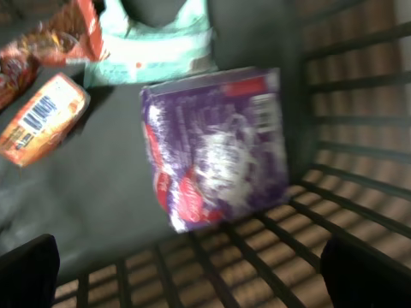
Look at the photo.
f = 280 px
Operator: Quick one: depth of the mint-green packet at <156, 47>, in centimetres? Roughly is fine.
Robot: Looks like 23 cm.
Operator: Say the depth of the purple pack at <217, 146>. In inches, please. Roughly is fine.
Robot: Around 9 in.
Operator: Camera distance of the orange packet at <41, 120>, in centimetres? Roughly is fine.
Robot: Around 20 cm.
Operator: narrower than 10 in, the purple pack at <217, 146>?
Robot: yes
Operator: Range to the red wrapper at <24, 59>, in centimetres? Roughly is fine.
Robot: Around 21 cm.
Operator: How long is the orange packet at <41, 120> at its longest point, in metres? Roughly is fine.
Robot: Approximately 0.07 m.
